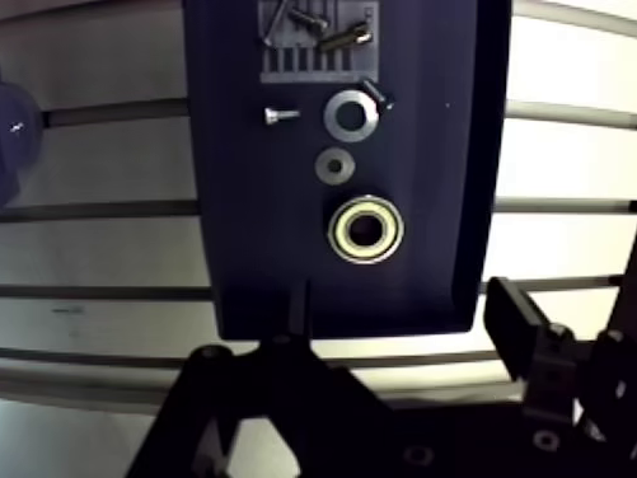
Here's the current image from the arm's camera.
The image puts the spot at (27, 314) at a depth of 0.26 metres.
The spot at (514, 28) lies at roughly 0.20 metres from the camera.
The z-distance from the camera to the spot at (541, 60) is 0.20 metres.
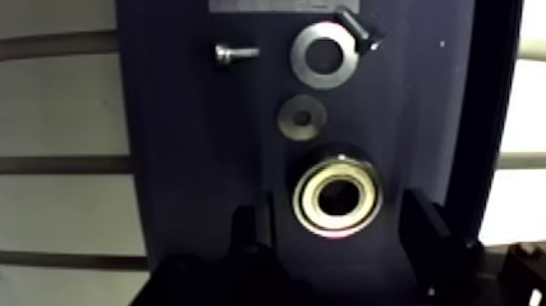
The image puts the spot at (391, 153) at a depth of 0.19 metres.
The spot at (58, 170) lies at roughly 0.19 metres from the camera.
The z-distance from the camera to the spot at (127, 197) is 0.20 metres.
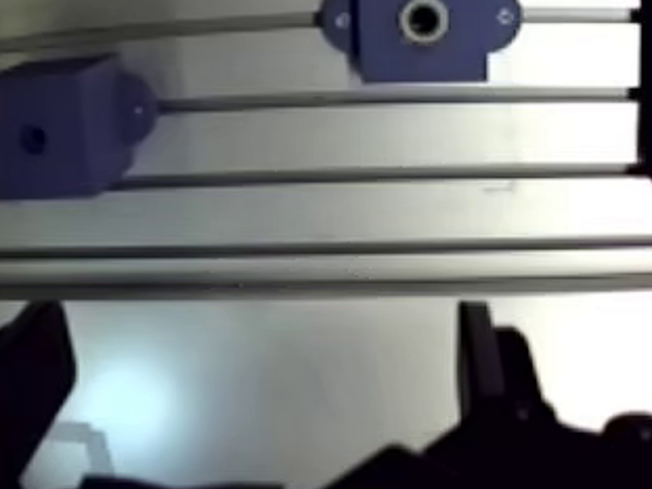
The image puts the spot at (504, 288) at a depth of 0.52 metres.
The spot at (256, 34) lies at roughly 0.49 metres from the camera.
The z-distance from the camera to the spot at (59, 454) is 0.60 metres.
